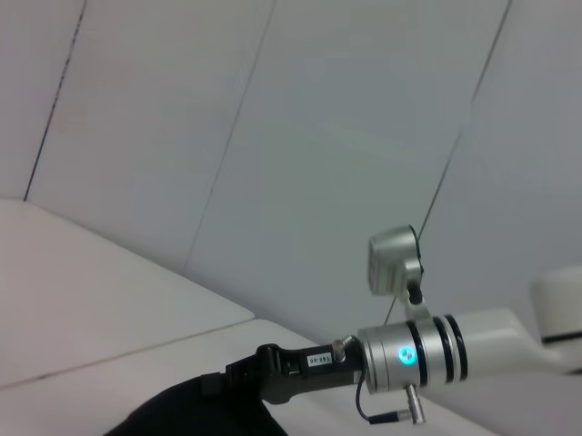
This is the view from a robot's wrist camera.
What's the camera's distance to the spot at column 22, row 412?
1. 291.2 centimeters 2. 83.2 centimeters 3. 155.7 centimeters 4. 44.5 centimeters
4. 44.5 centimeters
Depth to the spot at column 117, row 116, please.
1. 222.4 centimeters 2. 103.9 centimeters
2. 103.9 centimeters
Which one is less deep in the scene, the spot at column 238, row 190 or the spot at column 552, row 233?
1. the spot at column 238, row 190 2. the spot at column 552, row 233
2. the spot at column 552, row 233
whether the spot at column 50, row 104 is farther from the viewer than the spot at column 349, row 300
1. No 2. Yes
2. Yes
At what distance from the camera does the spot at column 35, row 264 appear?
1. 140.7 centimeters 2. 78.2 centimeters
2. 78.2 centimeters
